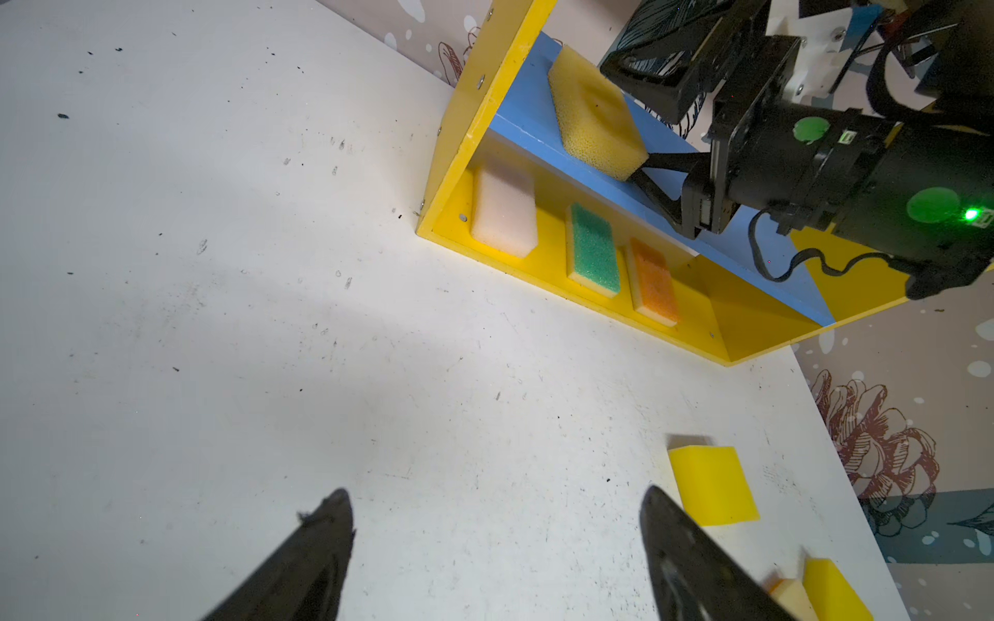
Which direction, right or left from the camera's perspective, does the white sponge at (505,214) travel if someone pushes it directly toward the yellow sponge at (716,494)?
right
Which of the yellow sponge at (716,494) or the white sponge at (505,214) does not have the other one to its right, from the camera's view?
the yellow sponge
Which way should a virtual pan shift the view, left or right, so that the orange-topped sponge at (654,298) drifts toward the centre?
right
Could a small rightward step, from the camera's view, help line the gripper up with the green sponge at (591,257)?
yes
